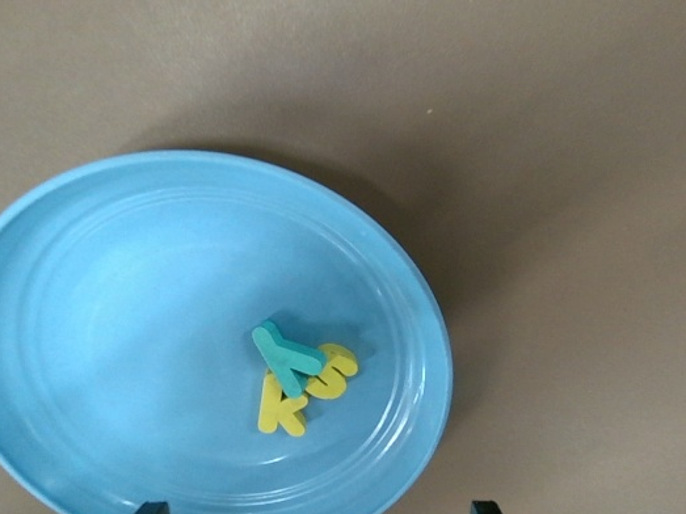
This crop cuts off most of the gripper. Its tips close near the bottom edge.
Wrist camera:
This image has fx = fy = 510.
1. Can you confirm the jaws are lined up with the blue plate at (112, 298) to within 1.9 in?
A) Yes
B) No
B
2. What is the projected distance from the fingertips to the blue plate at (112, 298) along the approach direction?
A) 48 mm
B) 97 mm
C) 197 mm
A
